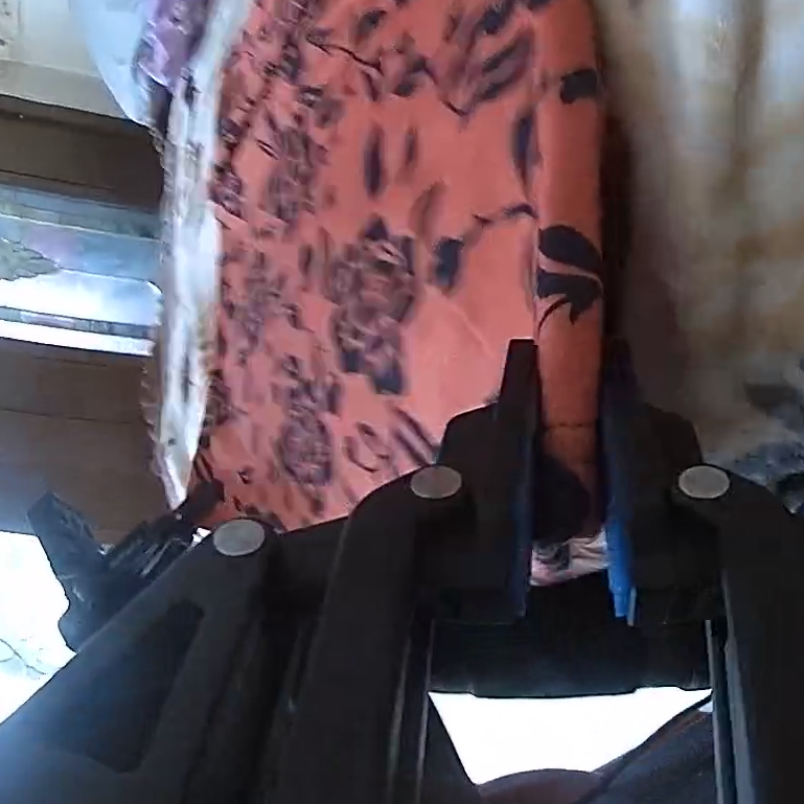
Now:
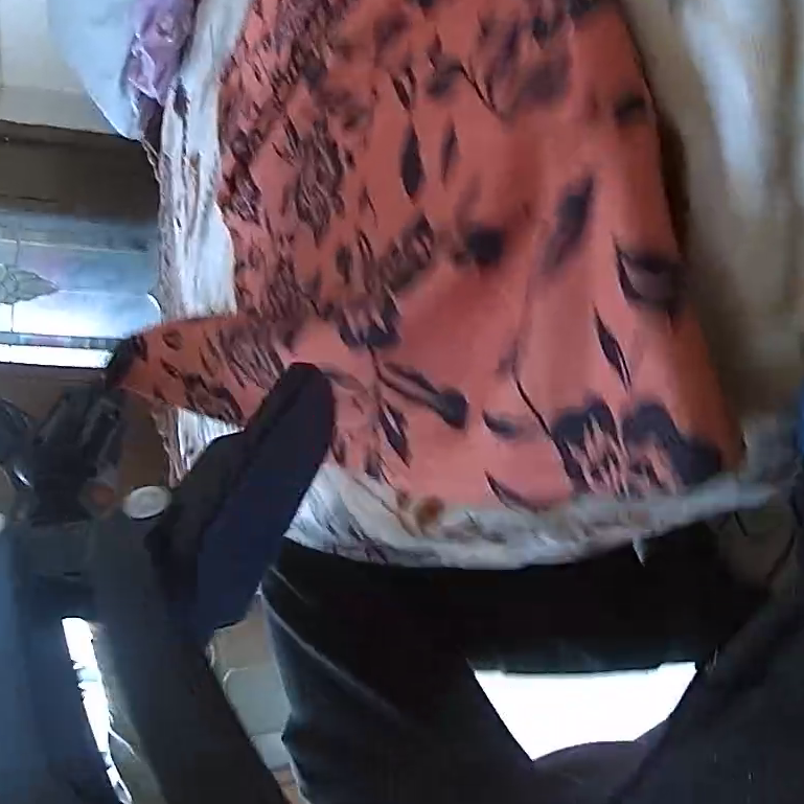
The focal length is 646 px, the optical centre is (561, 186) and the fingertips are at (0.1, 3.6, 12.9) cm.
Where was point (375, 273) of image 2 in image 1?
[333, 274]
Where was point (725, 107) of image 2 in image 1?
[677, 111]
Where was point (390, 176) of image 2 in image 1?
[354, 174]
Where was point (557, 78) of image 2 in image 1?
[513, 77]
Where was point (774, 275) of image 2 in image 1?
[718, 305]
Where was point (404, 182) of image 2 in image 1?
[366, 181]
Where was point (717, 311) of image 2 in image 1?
[656, 341]
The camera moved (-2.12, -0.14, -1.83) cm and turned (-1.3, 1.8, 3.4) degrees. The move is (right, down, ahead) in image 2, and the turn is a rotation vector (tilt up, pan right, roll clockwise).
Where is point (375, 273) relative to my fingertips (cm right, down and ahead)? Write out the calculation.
In image 1: (333, 274)
Lens distortion: too large to triangulate
Estimated depth ≈ 27.7 cm
Right of the camera ≈ -8.2 cm
Down from the camera ≈ 3.9 cm
From the fingertips = (right, down, depth) - fingertips = (-8.2, 3.9, 27.7) - (0.1, 3.6, 12.9) = (-8.3, 0.3, 14.8) cm
Between the fingers? no
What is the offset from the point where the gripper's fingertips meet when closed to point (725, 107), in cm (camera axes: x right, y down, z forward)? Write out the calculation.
In image 1: (677, 111)
Lens distortion: small
With the camera's turn undone = (677, 111) rotated by (1.3, -1.8, -3.4) degrees = (651, 90)
Disparity in x = 651 - 725 = -74 px
Pixels from centre = 651 - 561 = 90 px
Depth = (focal length × move right - pixels from centre × move ahead) / disparity = (646 × (-2.12) - 90 × (-1.83)) / (-74) = (-1369.52 - (-164.7)) / (-74) = -1204.82 / (-74) = 16.3 cm
Right of the camera = (x - centre x) × depth / focal length = (725 - 561) × 16.3 / 646 = 4.1 cm
Down from the camera = (y - centre y) × depth / focal length = (107 - 186) × 16.3 / 646 = -2.0 cm
From the fingertips = (right, down, depth) - fingertips = (4.1, -2.0, 16.3) - (0.1, 3.6, 12.9) = (4.0, -5.6, 3.4) cm
Between the fingers? no
